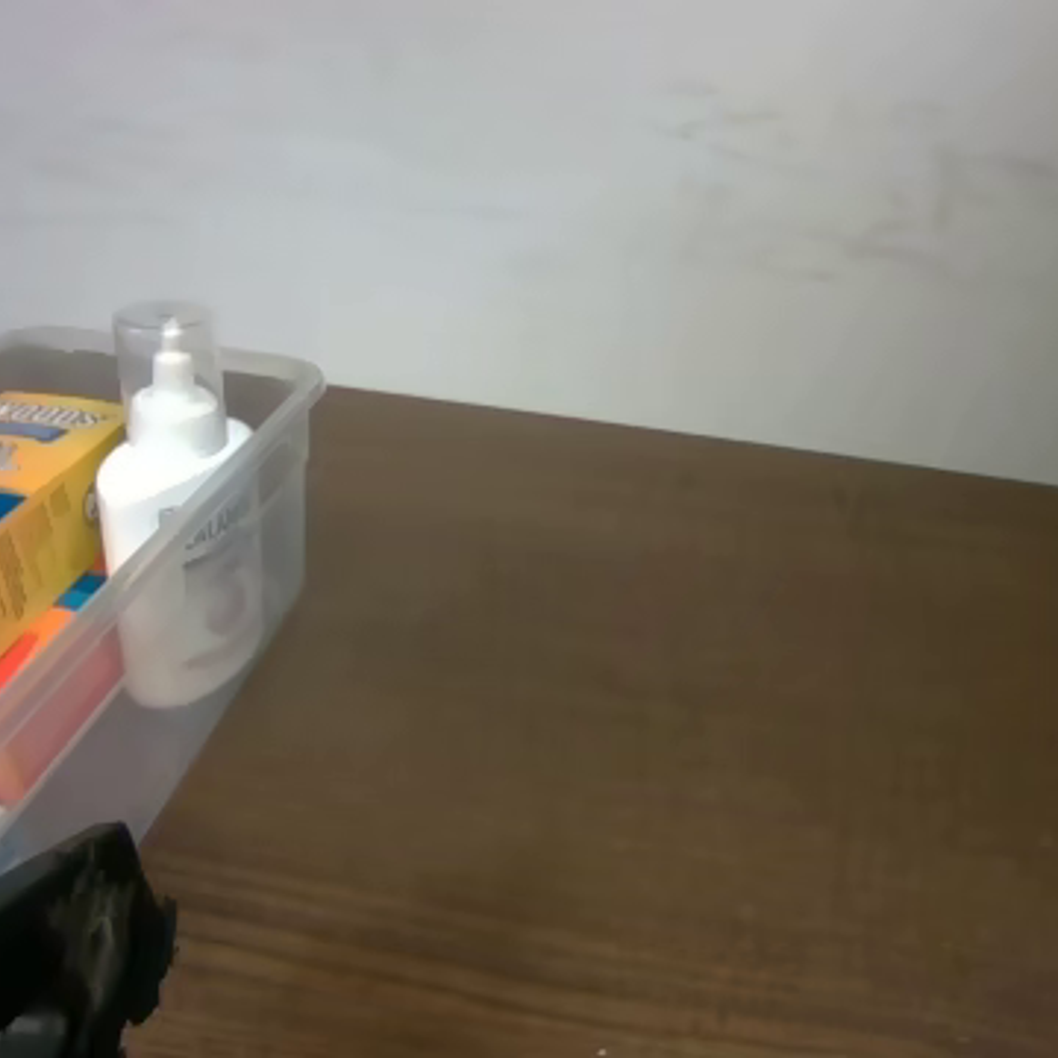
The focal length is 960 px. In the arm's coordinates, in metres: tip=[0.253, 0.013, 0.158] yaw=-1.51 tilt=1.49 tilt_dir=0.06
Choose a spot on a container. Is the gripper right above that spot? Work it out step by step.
Container: pixel (104, 750)
Going straight down, the gripper lands: below the image
Error right in the image ≈ -0.129 m
Error up in the image ≈ 0.136 m
Image right, in the arm's axes = (cos(yaw), sin(yaw)) = (cos(-1.51), sin(-1.51)) = (0.061, -0.998)
Image up, in the arm's axes = (-sin(yaw), cos(yaw)) = (0.998, 0.061)
Move = error right × image right + error up × image up = -0.129 × (0.061, -0.998) + 0.136 × (0.998, 0.061) = (0.128, 0.137) m
New position = tip + move = (0.253, 0.013) + (0.128, 0.137) = (0.381, 0.150) m
Length of the move = √(0.128² + 0.137²) = 0.187 m
Lined up (within 0.02 m)? 0.187 ≥ 0.02, so no
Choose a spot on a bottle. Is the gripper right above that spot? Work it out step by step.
Bottle: pixel (189, 621)
Going straight down, the gripper lands: below the image
Error right in the image ≈ -0.122 m
Error up in the image ≈ 0.185 m
Image right, in the arm's axes = (cos(yaw), sin(yaw)) = (cos(-1.51), sin(-1.51)) = (0.061, -0.998)
Image up, in the arm's axes = (-sin(yaw), cos(yaw)) = (0.998, 0.061)
Move = error right × image right + error up × image up = -0.122 × (0.061, -0.998) + 0.185 × (0.998, 0.061) = (0.177, 0.133) m
New position = tip + move = (0.253, 0.013) + (0.177, 0.133) = (0.430, 0.146) m
Length of the move = √(0.177² + 0.133²) = 0.221 m
Lined up (within 0.02 m)? 0.221 ≥ 0.02, so no
